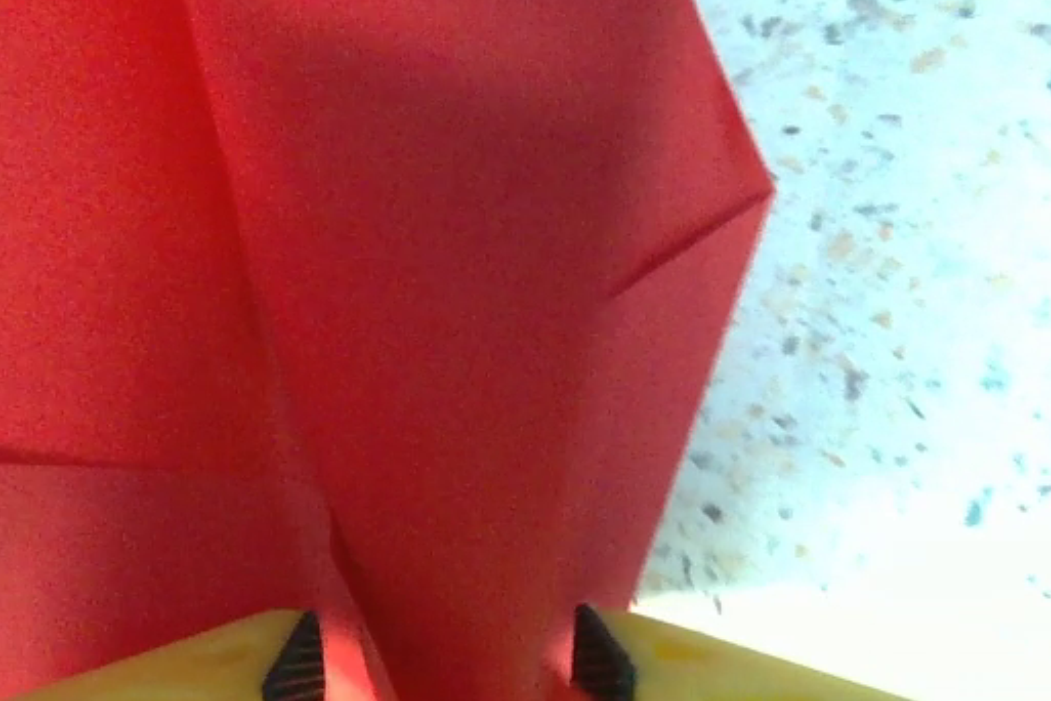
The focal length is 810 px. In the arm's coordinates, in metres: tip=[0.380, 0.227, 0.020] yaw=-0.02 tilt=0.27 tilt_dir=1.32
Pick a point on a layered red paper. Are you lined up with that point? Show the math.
Layered red paper: at (267, 222)
Where the gripper would land: (445, 622)
Gap right in the picture ≈ -0.019 m
Gap up in the picture ≈ 0.050 m
Picture right, in the arm's axes = (cos(yaw), sin(yaw)) = (cos(-0.02), sin(-0.02)) = (1.000, -0.020)
Picture up, in the arm's axes = (-sin(yaw), cos(yaw)) = (0.020, 1.000)
Move = gap right * picture right + gap up * picture up = -0.019 * (1.000, -0.020) + 0.050 * (0.020, 1.000) = (-0.018, 0.050) m
New position = tip + move = (0.380, 0.227) + (-0.018, 0.050) = (0.362, 0.277) m
Distance to move = sqrt((-0.018)^2 + 0.050^2) = 0.053 m
Lined up (within 0.02 m)? 0.053 >= 0.02, so no
